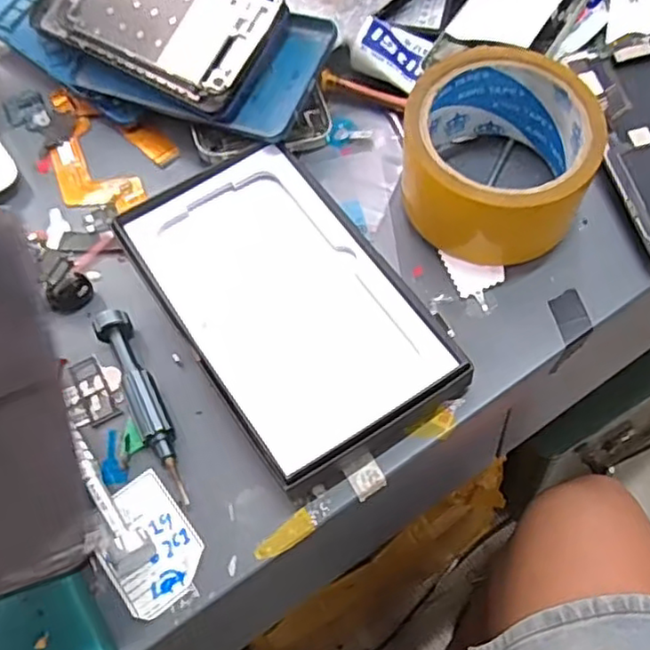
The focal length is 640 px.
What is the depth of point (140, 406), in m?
0.300
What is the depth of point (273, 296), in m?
0.308
